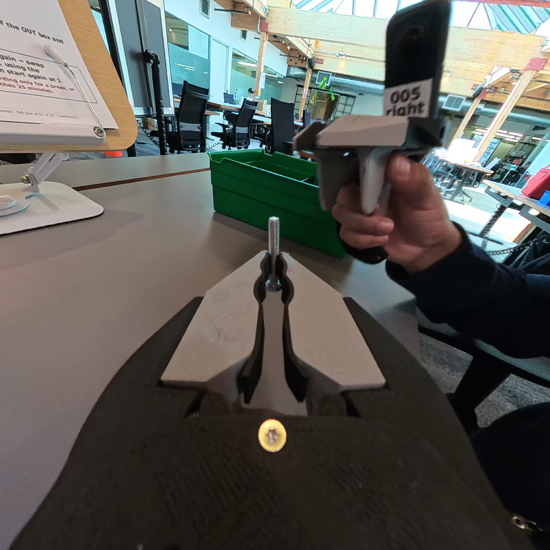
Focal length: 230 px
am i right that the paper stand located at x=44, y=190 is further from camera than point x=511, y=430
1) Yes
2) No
1
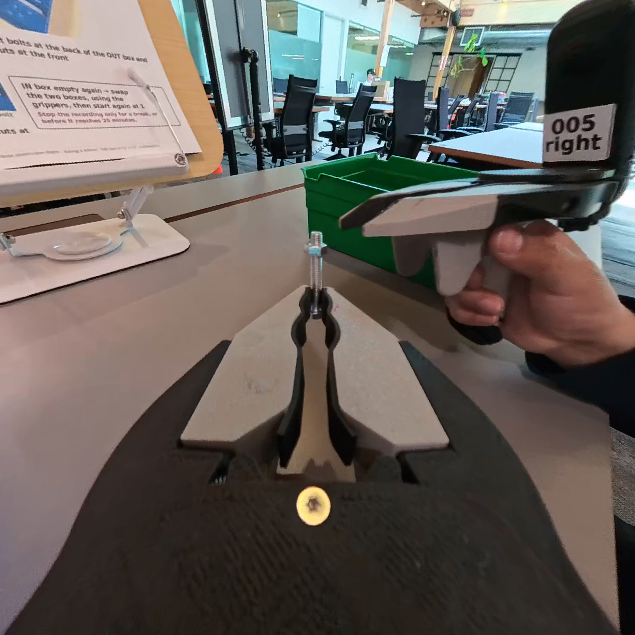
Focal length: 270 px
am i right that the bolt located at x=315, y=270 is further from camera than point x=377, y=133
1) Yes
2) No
2
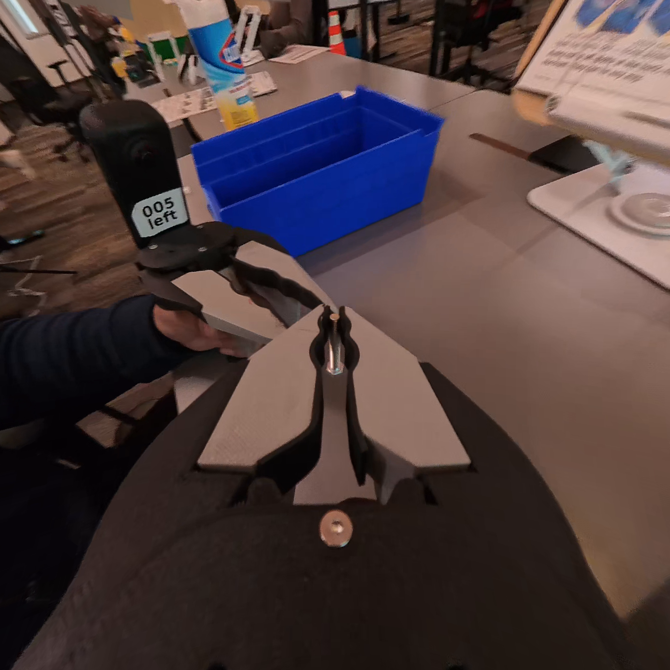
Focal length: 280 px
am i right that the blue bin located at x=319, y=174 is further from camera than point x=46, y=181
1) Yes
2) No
2
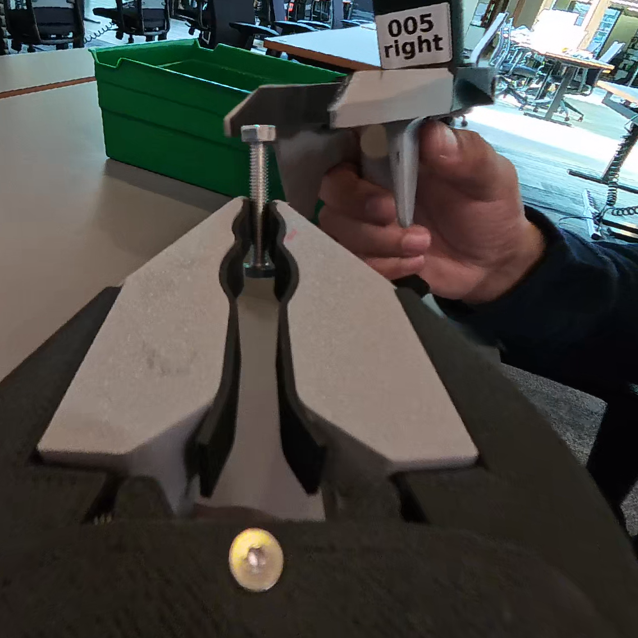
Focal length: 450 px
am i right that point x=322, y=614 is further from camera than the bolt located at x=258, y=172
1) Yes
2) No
2
